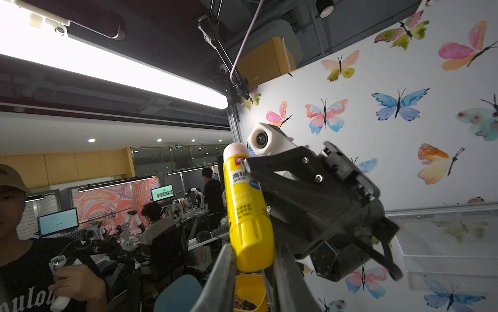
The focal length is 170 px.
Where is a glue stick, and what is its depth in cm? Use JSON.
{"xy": [251, 230], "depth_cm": 9.1}
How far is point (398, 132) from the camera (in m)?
0.558
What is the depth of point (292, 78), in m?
0.693
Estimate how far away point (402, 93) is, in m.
0.548
